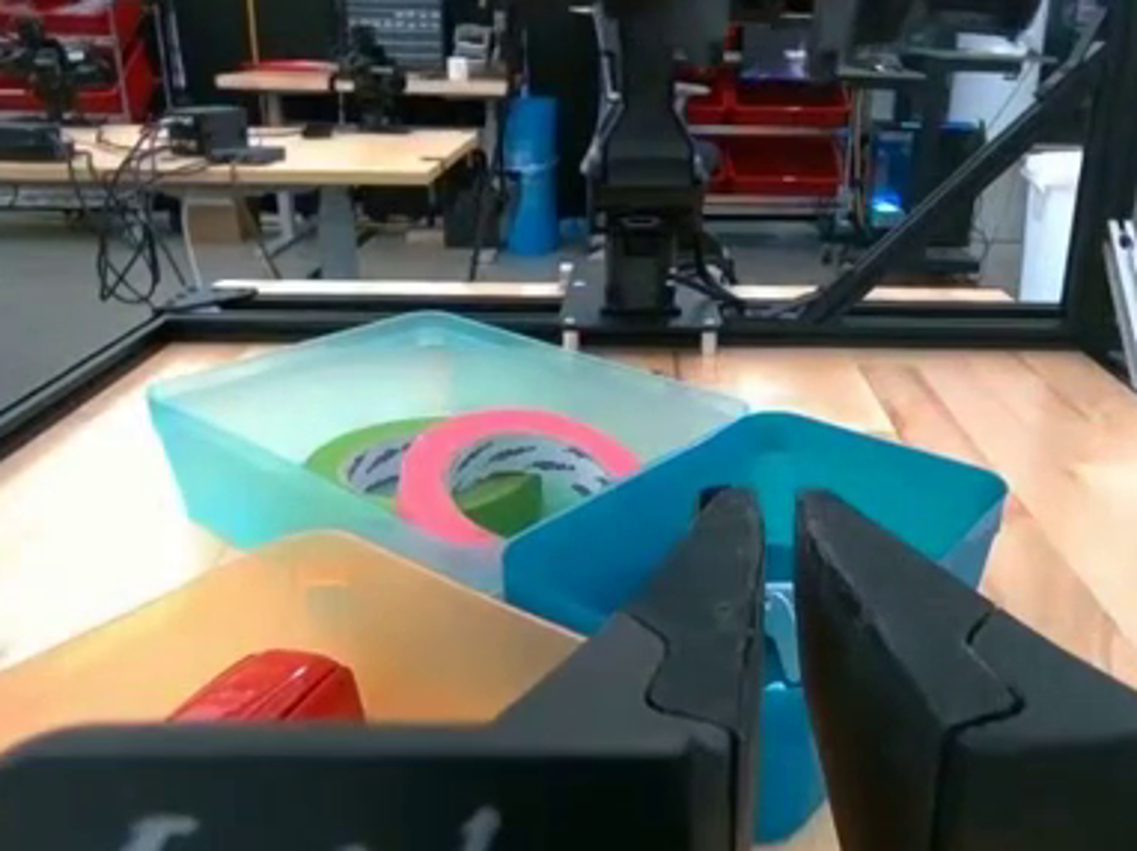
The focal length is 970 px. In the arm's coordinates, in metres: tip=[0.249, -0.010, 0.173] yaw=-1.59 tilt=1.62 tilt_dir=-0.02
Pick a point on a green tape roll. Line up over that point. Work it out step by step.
Green tape roll: pixel (361, 456)
Where the gripper would land: below the image
Error right in the image ~ -0.181 m
Error up in the image ~ 0.373 m
Image right, in the arm's axes = (cos(yaw), sin(yaw)) = (cos(-1.59), sin(-1.59)) = (-0.019, -1.000)
Image up, in the arm's axes = (-sin(yaw), cos(yaw)) = (1.000, -0.019)
Move = error right * image right + error up * image up = -0.181 * (-0.019, -1.000) + 0.373 * (1.000, -0.019) = (0.376, 0.174) m
Goal = tip + move = (0.249, -0.010) + (0.376, 0.174) = (0.625, 0.164) m
Length of the move = sqrt(0.376**2 + 0.174**2) = 0.414 m
Lined up already (within 0.02 m)? 0.414 >= 0.02, so no
